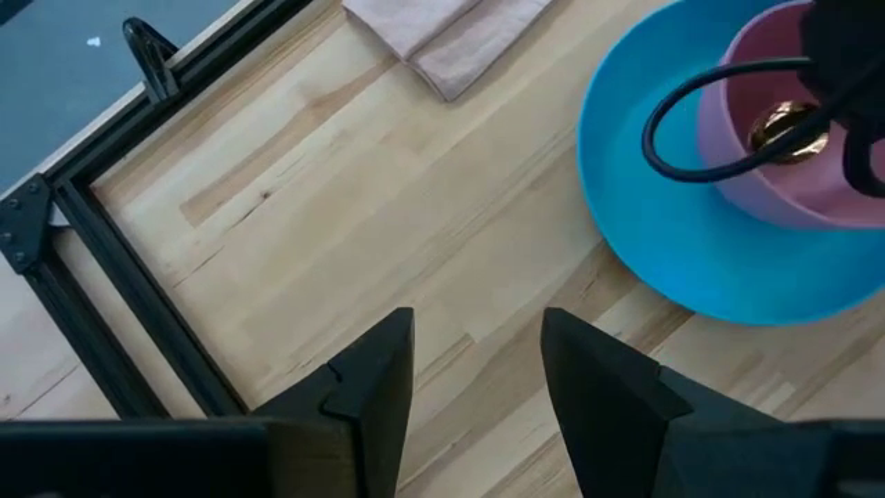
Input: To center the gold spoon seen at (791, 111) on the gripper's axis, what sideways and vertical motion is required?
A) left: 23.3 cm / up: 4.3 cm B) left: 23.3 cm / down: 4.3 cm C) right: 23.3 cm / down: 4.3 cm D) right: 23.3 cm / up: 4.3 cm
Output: D)
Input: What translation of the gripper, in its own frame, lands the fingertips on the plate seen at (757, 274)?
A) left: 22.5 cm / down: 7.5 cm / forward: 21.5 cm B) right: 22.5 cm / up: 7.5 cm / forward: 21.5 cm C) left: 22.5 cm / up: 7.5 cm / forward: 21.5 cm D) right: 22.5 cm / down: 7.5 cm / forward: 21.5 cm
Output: D)
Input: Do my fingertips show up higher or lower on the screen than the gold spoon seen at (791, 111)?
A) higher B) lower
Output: B)
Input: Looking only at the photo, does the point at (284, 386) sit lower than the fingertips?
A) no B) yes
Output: B)
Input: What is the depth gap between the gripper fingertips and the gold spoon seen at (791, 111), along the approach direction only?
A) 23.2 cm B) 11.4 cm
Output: A)
